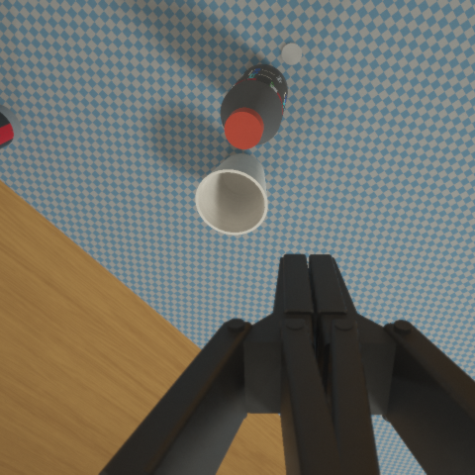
1. How far should I advance the hand so its fingertips are level with the coin? [centimeters] Leave out the unit.
32.1
2. From the wrist camera view, is the bottle seen at (254, 107) on the gripper's left side? True or false?
true
3. Tell me the sideways distance I'd have to cover to line up with the cup. [centimeters] Leave out the unit. Use signs: + is right.
-6.8
4. Is the spot at pixel (442, 175) to the gripper's left or to its right?
right
5. What lateral offset do the fingertips have to make up to be aligned with the spot at pixel (376, 185)? [centimeters] Leave out the unit. Positive means right.
10.7
6. how far is the bottle seen at (254, 107) off the gripper line vertically in the hand cam
[centimeters] Leave out the unit. Use signs: + is up.
5.2
7. I'm the arm. In my wrist camera, how far is the coin above or below where I'm pointing? [centimeters] Leave out the unit. Positive means up.
9.7
